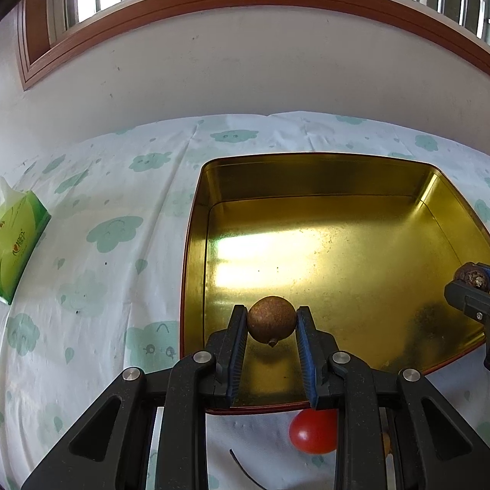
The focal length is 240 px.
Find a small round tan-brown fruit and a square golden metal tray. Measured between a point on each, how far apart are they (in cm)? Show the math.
Small round tan-brown fruit: at (271, 318), depth ~ 10.7 cm
Square golden metal tray: at (346, 175), depth ~ 20.7 cm
Gap in the image plane ~ 12.5 cm
Depth gap = 20.7 - 10.7 = 10.0 cm
Distance = sqrt(gap in the image plane**2 + depth gap**2) = sqrt(12.5**2 + 10.0**2) = 16.0 cm
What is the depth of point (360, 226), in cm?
20.4
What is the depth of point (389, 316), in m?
0.15
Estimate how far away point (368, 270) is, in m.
0.18
